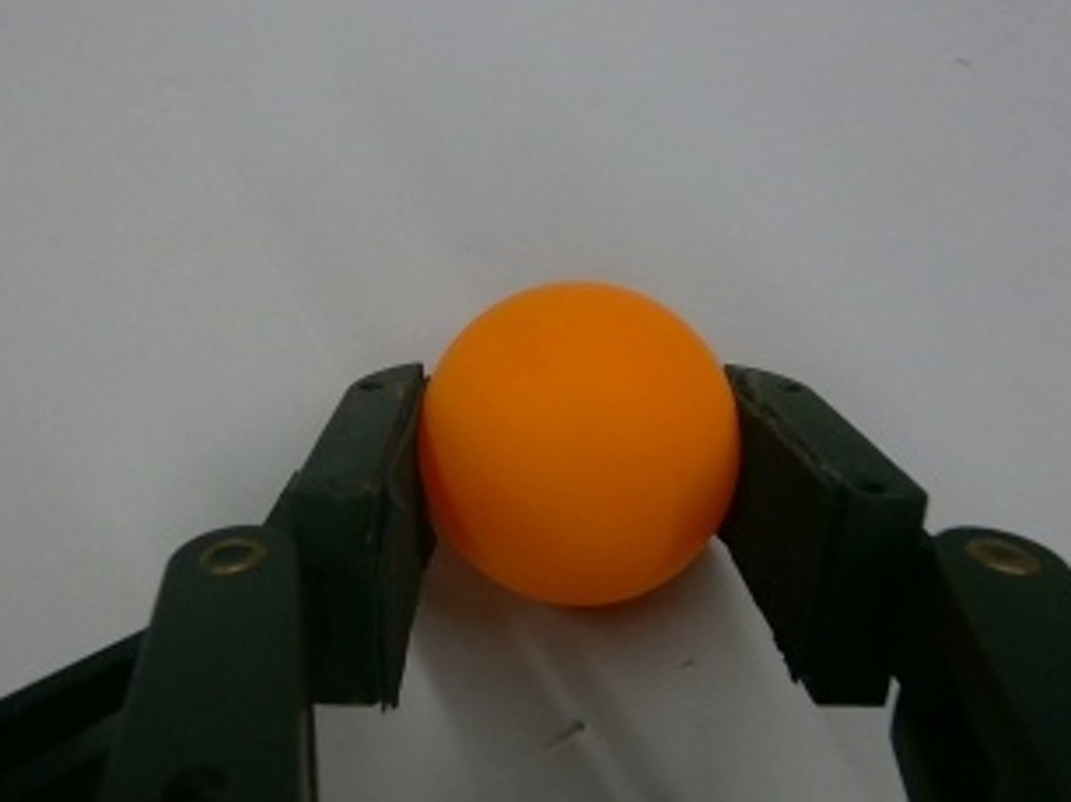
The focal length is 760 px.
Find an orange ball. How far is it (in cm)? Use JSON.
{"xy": [579, 411], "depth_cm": 7.0}
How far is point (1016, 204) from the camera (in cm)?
14.3
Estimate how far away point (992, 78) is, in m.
0.156
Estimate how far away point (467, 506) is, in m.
0.076
